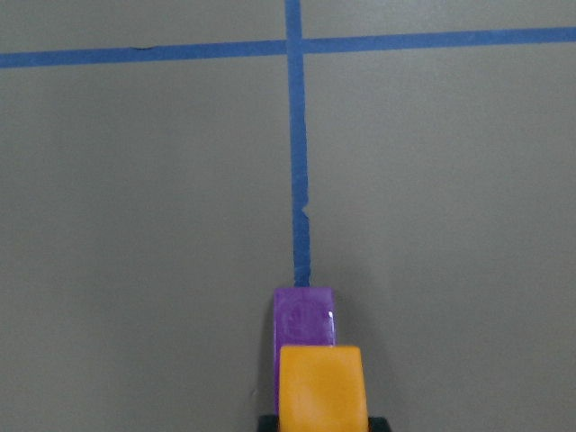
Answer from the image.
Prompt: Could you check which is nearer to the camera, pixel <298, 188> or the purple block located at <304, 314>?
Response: the purple block located at <304, 314>

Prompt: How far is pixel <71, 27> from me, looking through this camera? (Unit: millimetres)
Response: 271 mm

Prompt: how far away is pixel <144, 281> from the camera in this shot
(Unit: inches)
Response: 9.7 in

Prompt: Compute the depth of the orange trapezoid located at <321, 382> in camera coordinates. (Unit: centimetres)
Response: 16.4 cm

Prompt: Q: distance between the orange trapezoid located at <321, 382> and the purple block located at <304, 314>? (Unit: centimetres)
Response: 5.5 cm

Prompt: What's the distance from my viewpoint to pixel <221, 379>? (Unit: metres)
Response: 0.236 m

